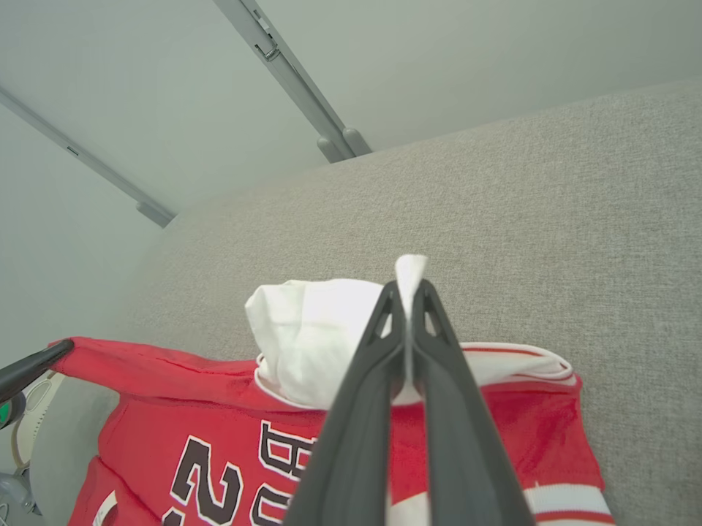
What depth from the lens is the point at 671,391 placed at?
0.445 ft

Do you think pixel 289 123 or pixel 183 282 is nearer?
pixel 183 282

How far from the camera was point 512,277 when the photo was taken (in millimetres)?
206

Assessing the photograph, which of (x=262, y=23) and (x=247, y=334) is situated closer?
(x=247, y=334)

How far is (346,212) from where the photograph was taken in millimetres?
355

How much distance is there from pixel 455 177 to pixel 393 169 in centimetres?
8.3

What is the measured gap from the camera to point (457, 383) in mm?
68

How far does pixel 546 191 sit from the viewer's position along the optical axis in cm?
22.9

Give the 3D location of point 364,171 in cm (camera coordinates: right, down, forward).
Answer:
(1.6, -10.0, 39.3)

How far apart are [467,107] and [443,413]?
64.7 centimetres

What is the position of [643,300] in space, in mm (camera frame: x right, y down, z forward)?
(142, 18, 158)

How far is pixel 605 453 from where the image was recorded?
14.1 centimetres

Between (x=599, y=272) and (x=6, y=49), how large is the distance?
1.272m

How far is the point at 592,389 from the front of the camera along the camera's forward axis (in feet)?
0.501

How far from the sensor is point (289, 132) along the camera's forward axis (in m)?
0.822

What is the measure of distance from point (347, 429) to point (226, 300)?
34.8 centimetres

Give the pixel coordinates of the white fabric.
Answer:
(308,329)

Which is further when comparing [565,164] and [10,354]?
[10,354]
